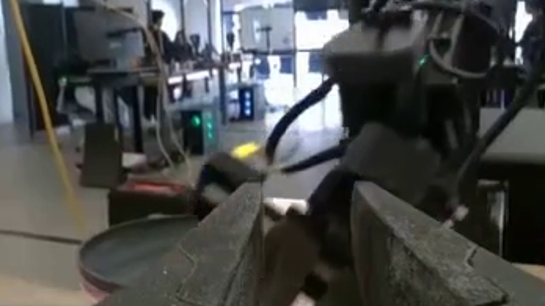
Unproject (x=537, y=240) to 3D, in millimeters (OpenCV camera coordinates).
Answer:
(498, 164, 968)

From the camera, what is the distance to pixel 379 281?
92 millimetres

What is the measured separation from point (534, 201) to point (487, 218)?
289mm

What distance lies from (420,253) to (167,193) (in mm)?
2584

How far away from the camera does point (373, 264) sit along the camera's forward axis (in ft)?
0.309

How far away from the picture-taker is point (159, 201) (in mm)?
2606

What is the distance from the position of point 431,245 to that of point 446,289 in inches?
0.45

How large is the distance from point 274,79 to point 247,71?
28.7 centimetres

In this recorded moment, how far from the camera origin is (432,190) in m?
0.279

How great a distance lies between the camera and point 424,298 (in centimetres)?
7.3

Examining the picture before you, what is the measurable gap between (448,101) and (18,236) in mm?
3152

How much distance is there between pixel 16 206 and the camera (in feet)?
11.329

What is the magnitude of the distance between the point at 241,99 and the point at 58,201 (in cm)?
226.2

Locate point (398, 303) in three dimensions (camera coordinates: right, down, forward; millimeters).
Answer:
(20, 24, 83)

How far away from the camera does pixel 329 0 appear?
507.6 centimetres

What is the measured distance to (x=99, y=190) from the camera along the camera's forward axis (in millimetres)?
3734

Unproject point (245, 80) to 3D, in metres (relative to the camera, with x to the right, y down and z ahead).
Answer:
(-0.280, -0.749, 5.224)

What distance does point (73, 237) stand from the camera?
9.645 feet
